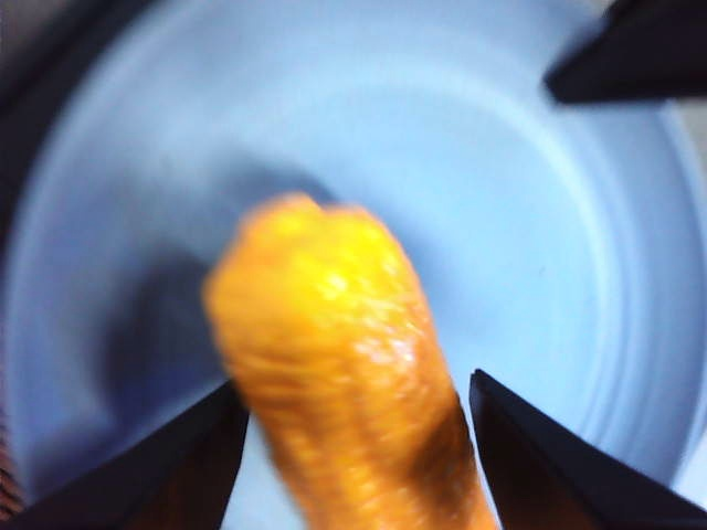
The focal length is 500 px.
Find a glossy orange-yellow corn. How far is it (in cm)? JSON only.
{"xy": [330, 353], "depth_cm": 10.0}
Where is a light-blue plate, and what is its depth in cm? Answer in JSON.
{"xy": [552, 243], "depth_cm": 19.8}
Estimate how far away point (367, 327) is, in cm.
10.3
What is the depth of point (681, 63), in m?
0.133
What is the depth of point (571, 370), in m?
0.197
